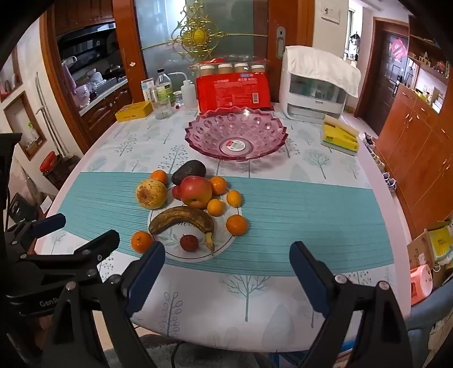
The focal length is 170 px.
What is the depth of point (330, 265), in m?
0.272
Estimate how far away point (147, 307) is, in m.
0.239
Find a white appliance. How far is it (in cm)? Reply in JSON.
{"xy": [316, 83], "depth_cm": 45.9}
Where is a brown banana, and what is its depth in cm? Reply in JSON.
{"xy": [172, 216], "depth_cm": 32.6}
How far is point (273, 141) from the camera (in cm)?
44.4
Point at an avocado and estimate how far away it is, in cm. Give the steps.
Location: (195, 168)
Opposite edges: (171, 176), (204, 166)
Apparent size = sqrt((204 - 171)^2 + (176 - 166)^2) = 34 px
Actual size ≈ 7.9 cm
Depth = focal length * actual size / apparent size = 170 * 7.9 / 34 = 39.5 cm
